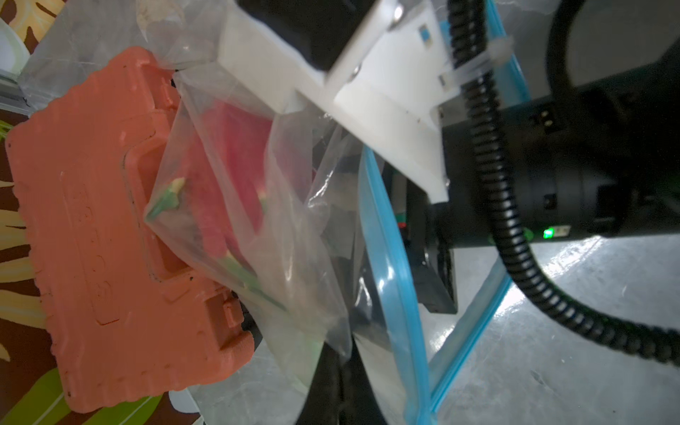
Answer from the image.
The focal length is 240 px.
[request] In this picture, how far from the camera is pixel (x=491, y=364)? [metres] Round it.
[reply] 0.19 meters
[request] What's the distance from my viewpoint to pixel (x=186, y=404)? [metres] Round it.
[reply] 0.28 meters
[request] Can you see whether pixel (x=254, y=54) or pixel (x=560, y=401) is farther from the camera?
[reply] pixel (x=560, y=401)
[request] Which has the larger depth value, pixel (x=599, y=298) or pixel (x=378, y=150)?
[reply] pixel (x=599, y=298)
